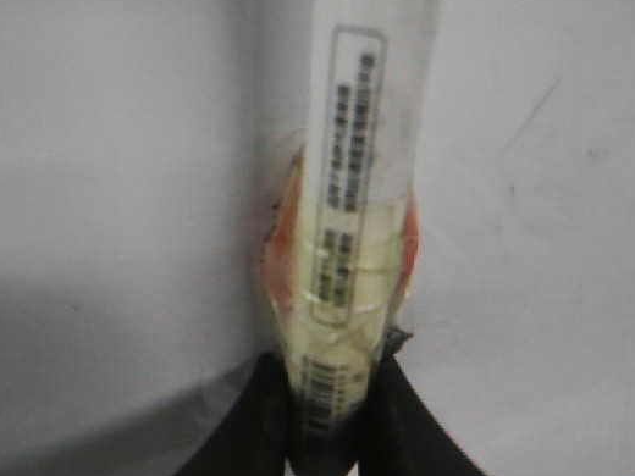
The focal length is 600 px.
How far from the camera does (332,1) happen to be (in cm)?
6.8

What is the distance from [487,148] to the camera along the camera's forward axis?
11.5 centimetres

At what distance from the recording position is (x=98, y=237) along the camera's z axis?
0.330 feet

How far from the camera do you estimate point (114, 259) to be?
0.103m

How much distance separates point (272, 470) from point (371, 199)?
0.124ft

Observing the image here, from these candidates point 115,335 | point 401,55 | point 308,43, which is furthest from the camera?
point 115,335

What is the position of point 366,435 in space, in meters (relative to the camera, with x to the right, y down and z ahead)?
(0.008, 0.033, 0.101)

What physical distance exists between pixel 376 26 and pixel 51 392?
0.089 m

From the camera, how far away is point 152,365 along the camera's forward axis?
11.7 centimetres

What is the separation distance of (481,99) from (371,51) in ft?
0.155

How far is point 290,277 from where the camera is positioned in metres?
0.092

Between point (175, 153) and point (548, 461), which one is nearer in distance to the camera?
point (175, 153)

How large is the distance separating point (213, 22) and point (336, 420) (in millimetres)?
63

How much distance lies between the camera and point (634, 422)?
18.4cm

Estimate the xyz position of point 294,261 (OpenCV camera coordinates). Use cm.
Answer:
(-0.3, 0.3, 8.8)

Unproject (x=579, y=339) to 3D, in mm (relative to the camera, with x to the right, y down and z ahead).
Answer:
(67, 26, 154)

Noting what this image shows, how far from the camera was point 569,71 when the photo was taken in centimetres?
11.1

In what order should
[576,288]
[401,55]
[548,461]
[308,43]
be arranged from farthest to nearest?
[548,461] → [576,288] → [308,43] → [401,55]

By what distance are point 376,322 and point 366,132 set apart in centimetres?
3.0

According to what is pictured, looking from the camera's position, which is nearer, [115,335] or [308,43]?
[308,43]

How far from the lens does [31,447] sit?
11.8 cm

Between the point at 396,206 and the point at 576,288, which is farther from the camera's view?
the point at 576,288
